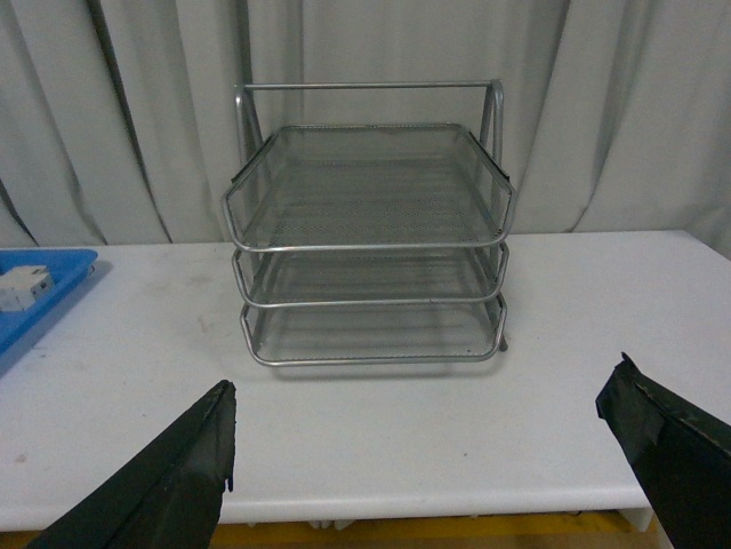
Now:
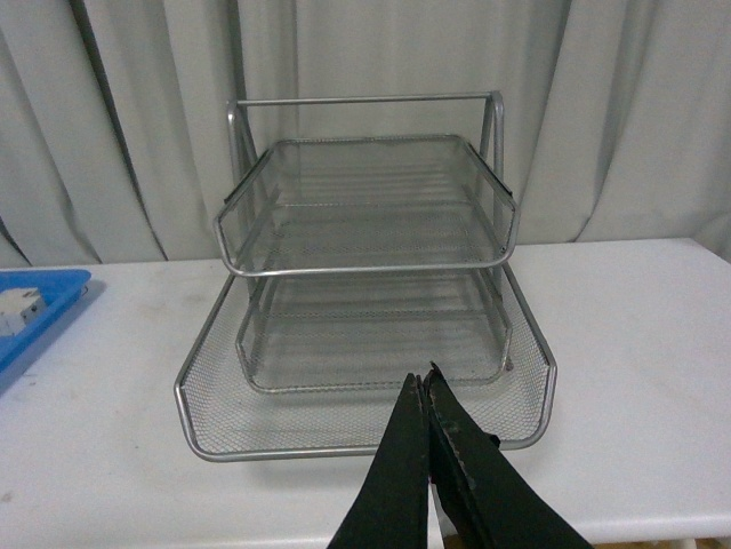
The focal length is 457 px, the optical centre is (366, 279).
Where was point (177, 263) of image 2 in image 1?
[181, 246]
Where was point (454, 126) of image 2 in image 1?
[455, 115]
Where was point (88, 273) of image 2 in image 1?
[95, 253]
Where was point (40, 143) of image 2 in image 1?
[50, 124]
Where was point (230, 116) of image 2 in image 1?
[237, 99]
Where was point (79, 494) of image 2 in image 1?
[90, 457]
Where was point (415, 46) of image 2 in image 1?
[418, 35]
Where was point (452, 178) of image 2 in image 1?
[453, 167]
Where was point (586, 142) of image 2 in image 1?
[584, 133]
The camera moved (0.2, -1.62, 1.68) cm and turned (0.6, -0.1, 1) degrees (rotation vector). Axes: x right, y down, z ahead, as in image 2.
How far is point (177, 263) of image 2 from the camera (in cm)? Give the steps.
In image 1: (181, 246)
Lens distortion: small
With the camera's turn undone = (181, 246) rotated by (-0.6, 0.1, -1) degrees = (182, 254)
Disparity in y = 254 - 263 = -9 px, too small to triangulate
Depth ≈ 72.6 cm
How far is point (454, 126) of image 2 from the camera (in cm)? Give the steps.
In image 1: (455, 115)
Lens distortion: small
With the camera's turn undone = (455, 115) rotated by (-0.6, 0.1, -1) degrees = (453, 119)
Disparity in y = 119 - 126 = -7 px, too small to triangulate
Depth ≈ 63.1 cm
